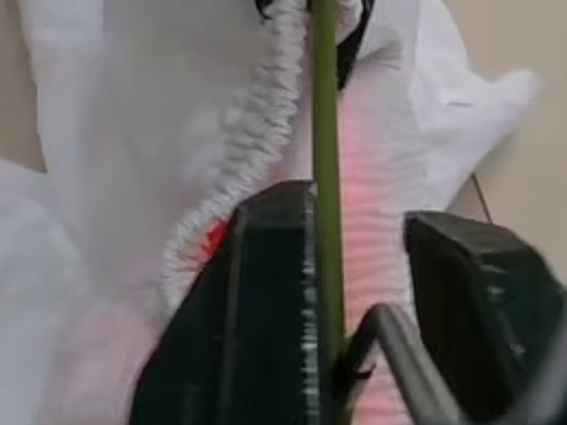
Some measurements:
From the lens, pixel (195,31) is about 18.7 centimeters away.
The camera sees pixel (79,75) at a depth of 31.5 centimeters.
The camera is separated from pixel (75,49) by 31.8 centimeters.
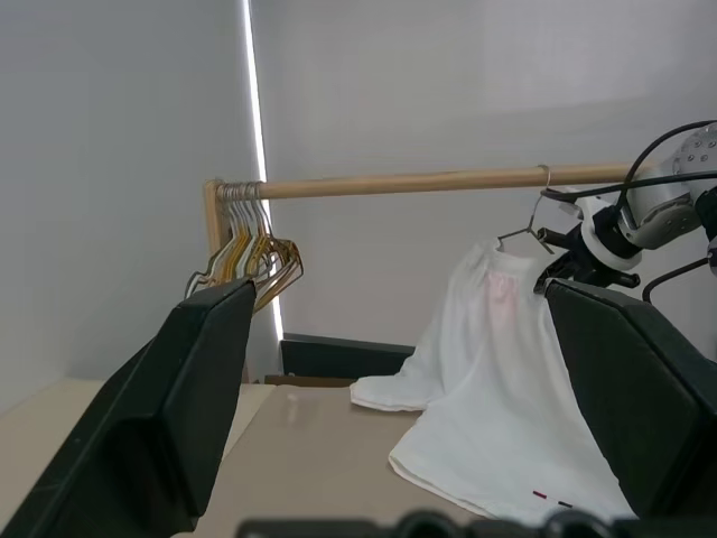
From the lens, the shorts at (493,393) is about 63.4 centimeters away.
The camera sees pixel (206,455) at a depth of 7.4 centimeters.
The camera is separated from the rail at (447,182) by 63.4 centimeters.
